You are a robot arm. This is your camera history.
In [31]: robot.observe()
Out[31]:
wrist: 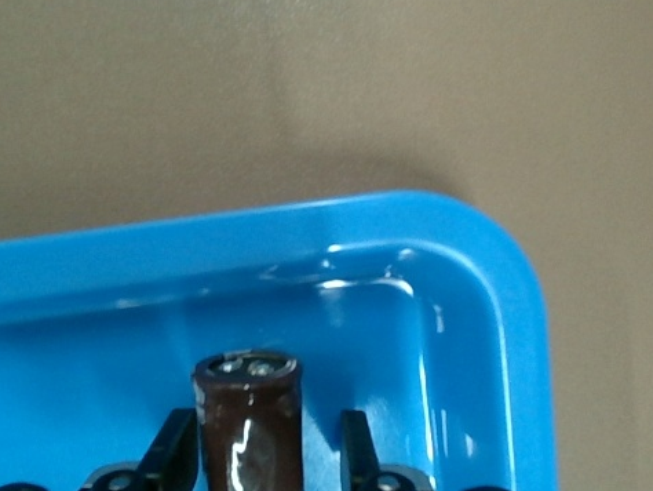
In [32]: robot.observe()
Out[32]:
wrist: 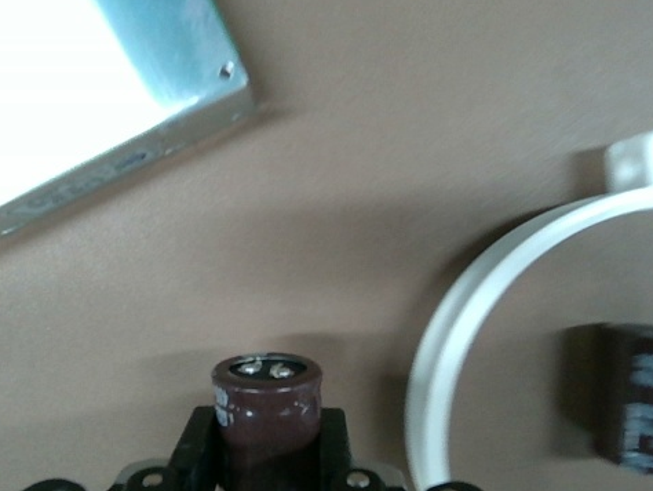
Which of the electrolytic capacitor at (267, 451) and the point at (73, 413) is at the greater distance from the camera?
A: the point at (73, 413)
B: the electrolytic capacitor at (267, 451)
A
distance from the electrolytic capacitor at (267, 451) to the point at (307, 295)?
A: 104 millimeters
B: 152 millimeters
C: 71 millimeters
C
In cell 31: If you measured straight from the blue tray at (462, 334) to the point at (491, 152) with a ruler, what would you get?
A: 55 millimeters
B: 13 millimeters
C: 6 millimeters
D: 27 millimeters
A
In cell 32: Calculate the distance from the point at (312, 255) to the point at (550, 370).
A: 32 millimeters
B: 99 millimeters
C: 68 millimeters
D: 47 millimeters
B
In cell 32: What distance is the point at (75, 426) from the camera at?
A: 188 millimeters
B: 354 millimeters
A
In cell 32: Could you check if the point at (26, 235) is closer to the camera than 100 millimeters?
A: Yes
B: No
B
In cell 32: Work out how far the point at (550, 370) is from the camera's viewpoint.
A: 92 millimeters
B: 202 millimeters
B
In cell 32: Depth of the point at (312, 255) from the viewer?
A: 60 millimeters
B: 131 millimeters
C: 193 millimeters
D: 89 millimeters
C
